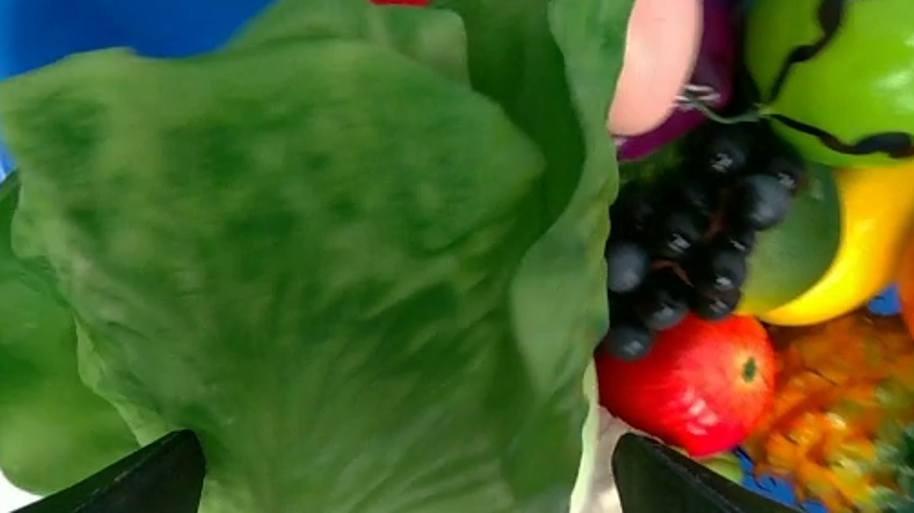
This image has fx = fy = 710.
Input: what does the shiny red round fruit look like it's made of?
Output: it looks like smooth, shiny plastic.
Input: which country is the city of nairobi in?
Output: nairobi is in kenya.
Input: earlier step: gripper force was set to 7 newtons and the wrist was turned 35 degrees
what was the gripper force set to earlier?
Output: it was set to 7 newtons.
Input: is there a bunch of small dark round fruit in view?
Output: yes, there's a bunch of dark grapes on the right.
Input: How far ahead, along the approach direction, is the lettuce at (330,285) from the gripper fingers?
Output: Approx. 0.7 centimeters.
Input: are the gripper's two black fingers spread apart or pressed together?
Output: spread apart
